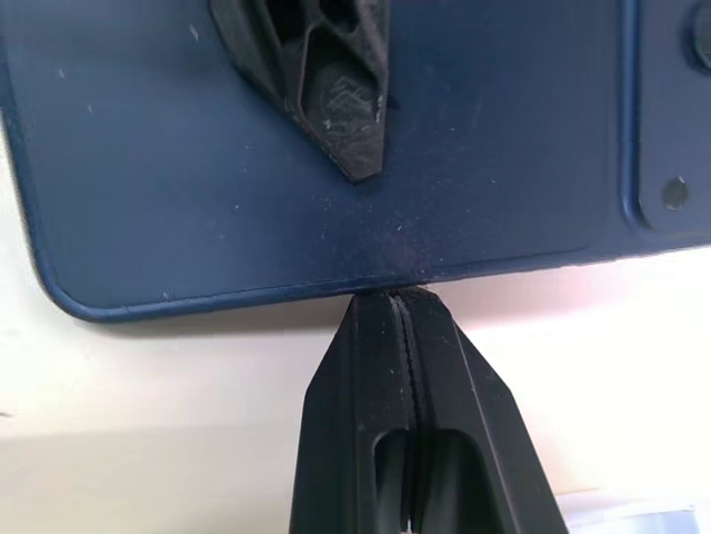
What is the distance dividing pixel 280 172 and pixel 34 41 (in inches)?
1.88

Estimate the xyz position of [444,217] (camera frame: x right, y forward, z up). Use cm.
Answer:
(2.0, 9.1, 1.0)

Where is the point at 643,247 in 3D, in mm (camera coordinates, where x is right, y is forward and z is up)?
(70, 104, 5)

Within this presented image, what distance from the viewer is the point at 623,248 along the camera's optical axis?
0.102 metres

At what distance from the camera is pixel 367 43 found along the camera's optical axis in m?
0.079

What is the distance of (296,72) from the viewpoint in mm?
79

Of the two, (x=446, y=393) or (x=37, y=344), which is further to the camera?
(x=37, y=344)

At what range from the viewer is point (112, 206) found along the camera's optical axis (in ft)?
0.259

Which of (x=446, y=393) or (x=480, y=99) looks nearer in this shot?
(x=446, y=393)

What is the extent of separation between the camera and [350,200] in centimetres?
8.6

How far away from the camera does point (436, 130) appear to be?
0.091m

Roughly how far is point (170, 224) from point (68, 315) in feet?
0.093

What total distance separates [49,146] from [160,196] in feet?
0.065

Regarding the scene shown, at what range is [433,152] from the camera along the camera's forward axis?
3.56 inches

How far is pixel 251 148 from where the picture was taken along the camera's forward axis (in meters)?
0.082

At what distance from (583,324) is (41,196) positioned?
0.125m

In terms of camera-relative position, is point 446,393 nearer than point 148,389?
Yes

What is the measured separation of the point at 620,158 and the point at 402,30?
0.190 ft

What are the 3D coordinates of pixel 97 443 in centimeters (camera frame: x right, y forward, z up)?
(-5.2, 8.9, -3.6)

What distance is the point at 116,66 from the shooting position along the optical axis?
0.078 metres

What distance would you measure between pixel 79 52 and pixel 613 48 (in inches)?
4.26
